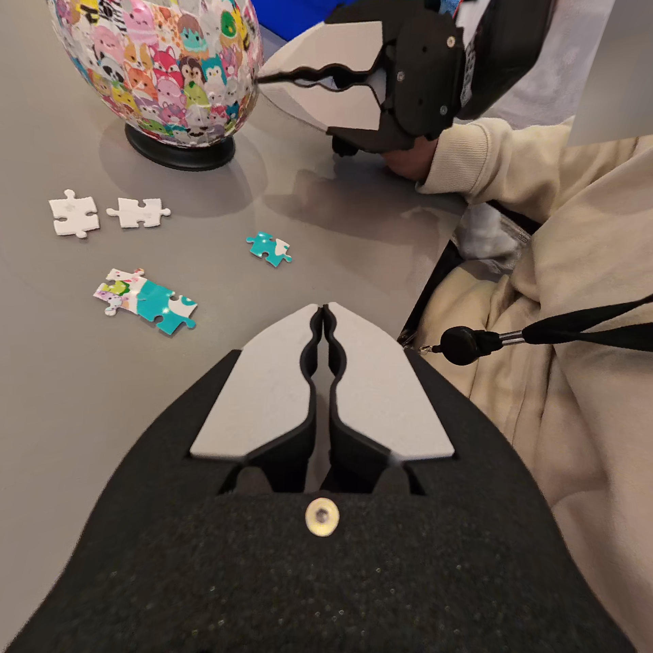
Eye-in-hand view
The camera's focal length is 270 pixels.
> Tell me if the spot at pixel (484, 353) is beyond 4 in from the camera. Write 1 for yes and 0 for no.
1
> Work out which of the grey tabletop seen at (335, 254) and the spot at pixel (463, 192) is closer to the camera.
The grey tabletop seen at (335, 254).
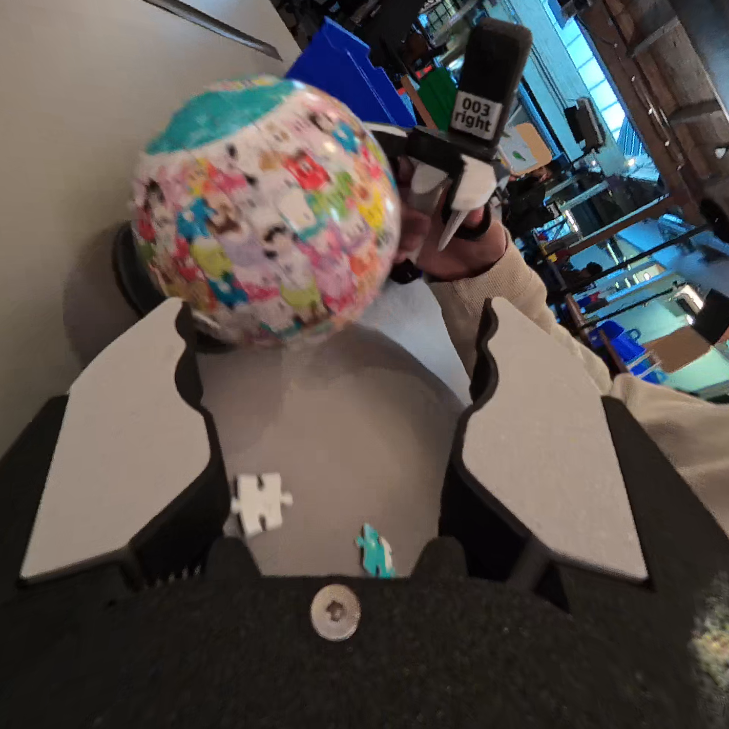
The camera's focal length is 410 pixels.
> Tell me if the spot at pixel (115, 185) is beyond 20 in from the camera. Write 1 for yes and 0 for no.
0
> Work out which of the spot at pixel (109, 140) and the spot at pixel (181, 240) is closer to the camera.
The spot at pixel (181, 240).
